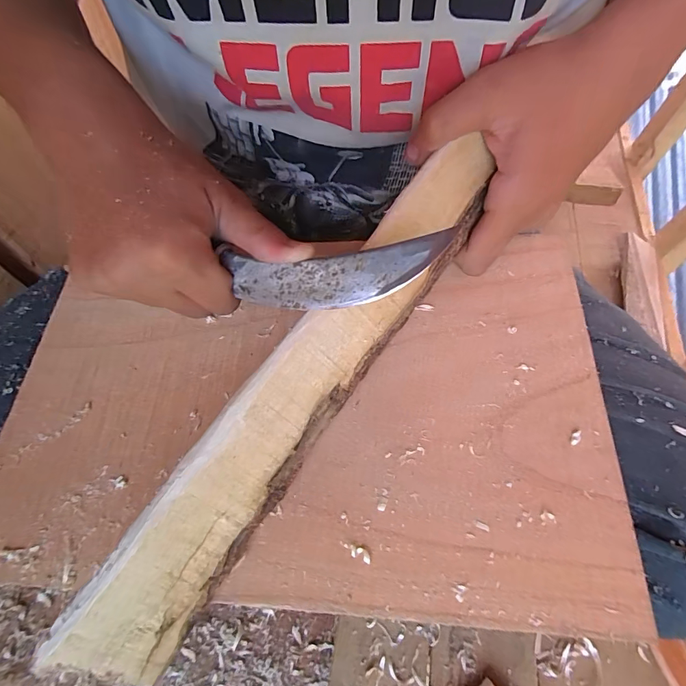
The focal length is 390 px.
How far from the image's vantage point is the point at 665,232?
1.737 feet

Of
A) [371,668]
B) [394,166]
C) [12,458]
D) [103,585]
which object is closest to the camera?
[103,585]

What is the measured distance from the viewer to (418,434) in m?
0.198

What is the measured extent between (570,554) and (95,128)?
11.28 inches

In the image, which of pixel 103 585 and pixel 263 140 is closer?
pixel 103 585

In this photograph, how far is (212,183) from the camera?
188 mm

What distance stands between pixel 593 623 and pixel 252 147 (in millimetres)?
323

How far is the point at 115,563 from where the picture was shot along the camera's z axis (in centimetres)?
15.2

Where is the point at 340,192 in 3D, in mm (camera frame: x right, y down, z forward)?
(-1, -105, 275)

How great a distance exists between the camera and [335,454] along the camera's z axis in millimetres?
200

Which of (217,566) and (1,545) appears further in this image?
(1,545)

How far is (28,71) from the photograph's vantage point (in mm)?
219

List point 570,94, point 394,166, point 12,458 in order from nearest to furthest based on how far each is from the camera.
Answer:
point 570,94, point 12,458, point 394,166

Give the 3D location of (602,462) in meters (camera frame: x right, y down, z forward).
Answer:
(0.122, 0.056, 0.182)

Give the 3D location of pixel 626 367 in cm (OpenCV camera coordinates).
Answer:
(16.5, 1.5, 22.6)

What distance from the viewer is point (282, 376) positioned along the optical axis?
0.568 feet

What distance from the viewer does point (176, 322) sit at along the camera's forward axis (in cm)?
24.7

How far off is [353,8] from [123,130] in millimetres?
123

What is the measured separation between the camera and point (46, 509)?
204mm

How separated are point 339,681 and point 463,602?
0.249 m

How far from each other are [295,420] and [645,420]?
18.4cm

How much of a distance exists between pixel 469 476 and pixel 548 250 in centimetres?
14.2
